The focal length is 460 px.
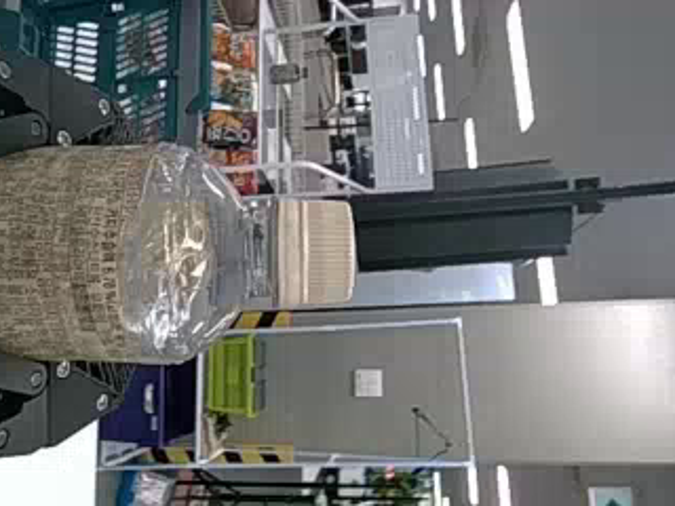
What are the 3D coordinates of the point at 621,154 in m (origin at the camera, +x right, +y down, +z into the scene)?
(1.719, -0.598, 2.878)

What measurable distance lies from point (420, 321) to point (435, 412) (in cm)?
43.8

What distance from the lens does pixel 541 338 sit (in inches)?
83.73

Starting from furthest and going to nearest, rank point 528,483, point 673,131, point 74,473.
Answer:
point 528,483, point 673,131, point 74,473

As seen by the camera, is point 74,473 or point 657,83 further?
point 657,83

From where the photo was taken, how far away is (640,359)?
206.4cm

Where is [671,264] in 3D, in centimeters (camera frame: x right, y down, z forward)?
(168.0, 5.8, 240.4)

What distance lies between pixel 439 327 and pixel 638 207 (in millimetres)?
1470

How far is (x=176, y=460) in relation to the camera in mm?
2154

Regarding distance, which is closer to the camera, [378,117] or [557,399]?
[378,117]

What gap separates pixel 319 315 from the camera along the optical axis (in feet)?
7.469

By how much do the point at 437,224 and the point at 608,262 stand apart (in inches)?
78.98

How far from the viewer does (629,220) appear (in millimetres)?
2774

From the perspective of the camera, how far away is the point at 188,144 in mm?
552

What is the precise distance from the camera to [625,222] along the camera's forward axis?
282.0 centimetres

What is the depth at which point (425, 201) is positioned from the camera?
1.514 meters

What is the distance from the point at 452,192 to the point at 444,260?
0.770 feet

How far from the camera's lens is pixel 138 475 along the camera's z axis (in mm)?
2255

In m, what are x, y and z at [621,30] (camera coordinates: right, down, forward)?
(1.777, -1.402, 2.969)

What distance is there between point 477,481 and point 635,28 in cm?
367.7

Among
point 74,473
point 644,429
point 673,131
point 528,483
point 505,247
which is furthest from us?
point 528,483

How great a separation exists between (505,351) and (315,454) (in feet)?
3.202

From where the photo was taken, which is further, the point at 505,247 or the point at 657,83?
the point at 657,83
